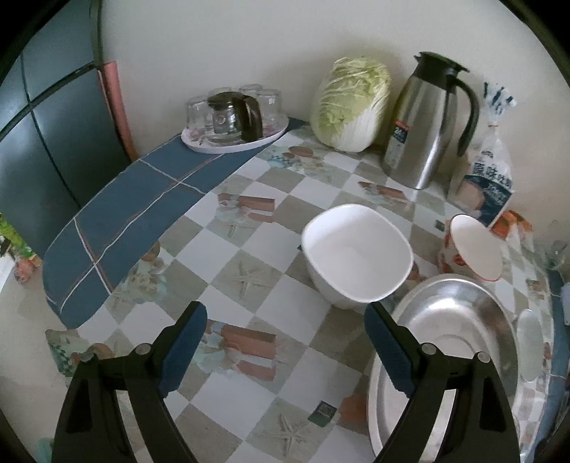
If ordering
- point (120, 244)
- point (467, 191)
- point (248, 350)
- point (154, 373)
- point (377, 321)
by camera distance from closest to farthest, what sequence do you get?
point (154, 373), point (377, 321), point (248, 350), point (120, 244), point (467, 191)

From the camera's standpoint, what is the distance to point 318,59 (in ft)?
1.254

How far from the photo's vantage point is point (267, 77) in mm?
481

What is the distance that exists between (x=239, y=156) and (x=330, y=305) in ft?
1.111

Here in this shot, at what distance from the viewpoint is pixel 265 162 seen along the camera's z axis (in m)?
0.398

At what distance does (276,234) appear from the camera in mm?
297

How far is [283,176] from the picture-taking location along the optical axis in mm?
374

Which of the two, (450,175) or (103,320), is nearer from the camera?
(103,320)

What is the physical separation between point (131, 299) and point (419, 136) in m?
0.526

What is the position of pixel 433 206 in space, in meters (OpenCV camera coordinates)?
(0.288, -0.075, 0.347)

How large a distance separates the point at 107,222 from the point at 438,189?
0.682 m

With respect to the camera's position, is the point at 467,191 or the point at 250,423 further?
the point at 467,191

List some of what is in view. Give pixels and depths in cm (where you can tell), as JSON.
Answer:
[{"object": "square white bowl", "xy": [356, 249], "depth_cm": 27.3}, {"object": "red-rimmed bowl", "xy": [476, 246]}]

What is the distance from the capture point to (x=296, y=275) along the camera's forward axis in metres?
0.260

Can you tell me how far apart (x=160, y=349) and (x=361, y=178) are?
0.405 meters

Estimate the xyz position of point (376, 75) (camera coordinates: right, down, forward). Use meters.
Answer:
(0.162, -0.298, 0.272)

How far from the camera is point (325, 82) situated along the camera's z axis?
32.7 centimetres

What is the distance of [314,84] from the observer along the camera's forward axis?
1.446ft
